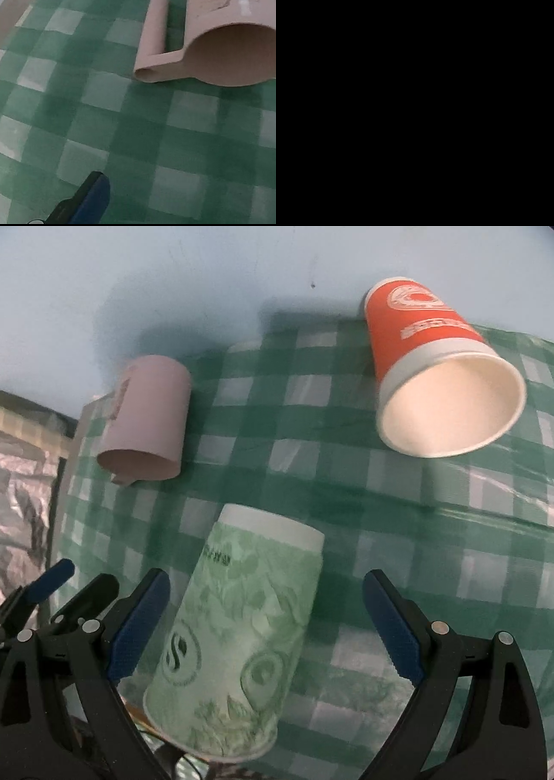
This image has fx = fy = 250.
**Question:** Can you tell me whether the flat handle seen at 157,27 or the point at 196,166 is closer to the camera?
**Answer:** The point at 196,166.

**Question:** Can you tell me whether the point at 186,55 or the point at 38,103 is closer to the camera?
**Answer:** The point at 186,55.

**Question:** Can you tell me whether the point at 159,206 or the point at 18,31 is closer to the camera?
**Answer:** The point at 159,206.

